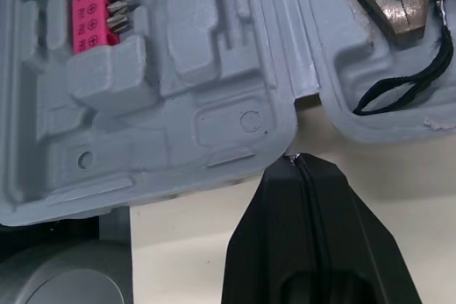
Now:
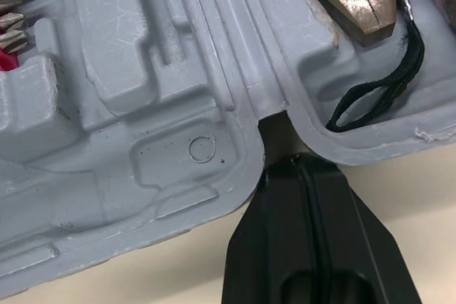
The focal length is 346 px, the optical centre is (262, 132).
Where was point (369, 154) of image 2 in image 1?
moved
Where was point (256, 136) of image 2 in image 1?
moved
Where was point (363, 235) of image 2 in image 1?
on the gripper
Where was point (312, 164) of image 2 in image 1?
on the gripper
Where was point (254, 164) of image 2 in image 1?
moved
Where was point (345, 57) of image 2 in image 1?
moved
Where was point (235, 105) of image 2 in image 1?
moved
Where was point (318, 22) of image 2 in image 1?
moved
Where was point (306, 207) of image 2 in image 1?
on the gripper
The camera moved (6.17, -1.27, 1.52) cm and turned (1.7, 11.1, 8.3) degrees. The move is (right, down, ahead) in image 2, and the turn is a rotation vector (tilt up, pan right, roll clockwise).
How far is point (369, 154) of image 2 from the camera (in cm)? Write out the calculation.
In image 1: it moved, so can't triangulate
Depth: about 7.8 cm
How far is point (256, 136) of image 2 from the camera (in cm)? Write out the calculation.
In image 1: it moved, so can't triangulate
Depth: about 8.3 cm
